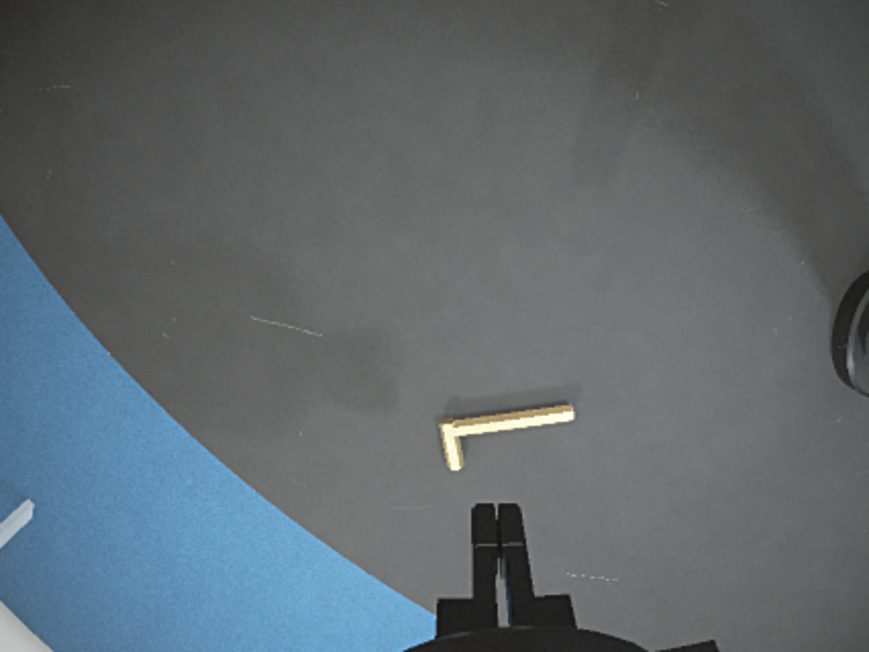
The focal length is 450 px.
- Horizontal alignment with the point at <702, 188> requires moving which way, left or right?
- Right.
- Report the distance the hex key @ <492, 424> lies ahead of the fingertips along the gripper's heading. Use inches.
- 2.9 inches.
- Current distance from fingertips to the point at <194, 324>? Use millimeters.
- 204 millimeters.
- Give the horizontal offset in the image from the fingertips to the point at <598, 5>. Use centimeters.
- Right 5.7 centimeters.
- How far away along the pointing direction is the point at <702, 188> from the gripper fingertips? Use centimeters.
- 8.6 centimeters.
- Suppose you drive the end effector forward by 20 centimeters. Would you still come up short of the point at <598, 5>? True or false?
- False.
